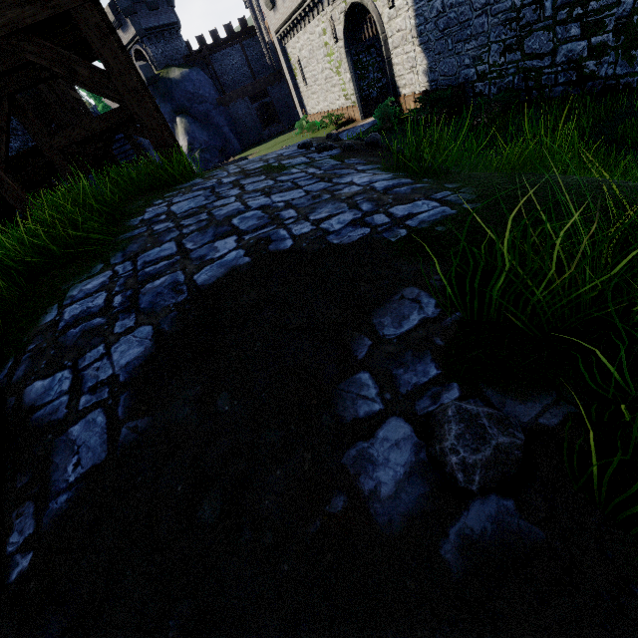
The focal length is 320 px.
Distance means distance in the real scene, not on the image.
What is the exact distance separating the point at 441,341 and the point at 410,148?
280cm

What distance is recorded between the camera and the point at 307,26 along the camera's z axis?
25.9 metres

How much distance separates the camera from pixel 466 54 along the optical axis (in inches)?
587

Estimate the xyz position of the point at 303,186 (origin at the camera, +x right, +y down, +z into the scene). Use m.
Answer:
(-0.16, -1.41, 3.40)

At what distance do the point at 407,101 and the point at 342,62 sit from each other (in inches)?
321

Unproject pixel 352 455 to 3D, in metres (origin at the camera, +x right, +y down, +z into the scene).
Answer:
(0.13, 0.53, 1.25)

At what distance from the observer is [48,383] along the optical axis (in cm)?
204

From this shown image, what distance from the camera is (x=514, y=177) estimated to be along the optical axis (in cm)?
268

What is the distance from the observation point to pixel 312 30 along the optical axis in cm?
2550

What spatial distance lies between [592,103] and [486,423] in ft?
48.4

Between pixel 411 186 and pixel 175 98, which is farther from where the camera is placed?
pixel 175 98

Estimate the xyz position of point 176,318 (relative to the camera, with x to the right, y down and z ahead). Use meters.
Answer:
(-0.95, 0.00, 2.13)

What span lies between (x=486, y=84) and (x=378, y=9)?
8.86m

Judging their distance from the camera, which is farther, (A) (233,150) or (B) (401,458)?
(A) (233,150)

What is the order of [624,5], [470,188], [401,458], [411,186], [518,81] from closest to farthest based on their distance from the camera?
[401,458], [470,188], [411,186], [624,5], [518,81]

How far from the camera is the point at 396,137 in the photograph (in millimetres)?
16750

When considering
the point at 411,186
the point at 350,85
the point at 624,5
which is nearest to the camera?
the point at 411,186

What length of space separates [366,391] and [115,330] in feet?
5.98

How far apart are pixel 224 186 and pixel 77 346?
2549 mm

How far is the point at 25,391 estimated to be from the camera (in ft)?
6.75

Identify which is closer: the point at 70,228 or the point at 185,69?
the point at 70,228

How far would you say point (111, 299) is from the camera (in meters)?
2.45

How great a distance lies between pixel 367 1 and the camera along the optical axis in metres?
18.4
